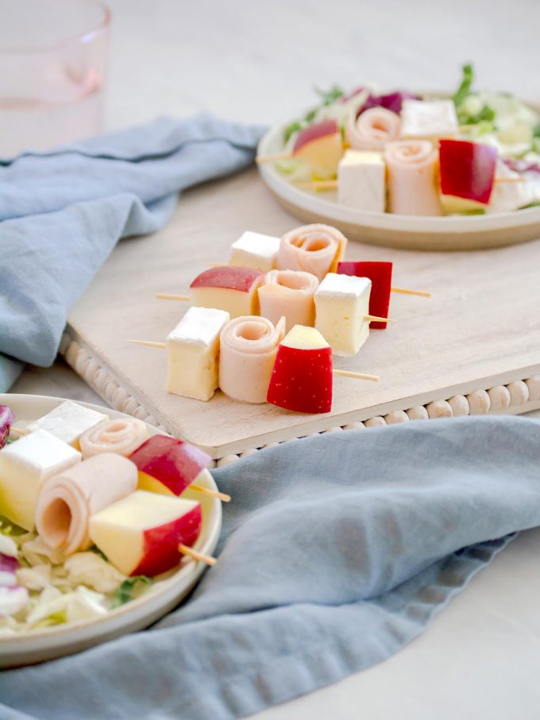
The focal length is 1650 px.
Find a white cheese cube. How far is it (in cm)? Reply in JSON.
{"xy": [195, 353], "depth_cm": 61.7}
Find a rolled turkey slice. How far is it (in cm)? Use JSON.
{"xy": [81, 499], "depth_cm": 53.9}
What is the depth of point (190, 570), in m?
0.54
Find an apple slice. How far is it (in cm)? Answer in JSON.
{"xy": [145, 532], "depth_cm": 53.1}
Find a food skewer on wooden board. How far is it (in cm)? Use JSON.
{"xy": [335, 371], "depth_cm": 62.3}
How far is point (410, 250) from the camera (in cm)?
76.0
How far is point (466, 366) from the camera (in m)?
0.65
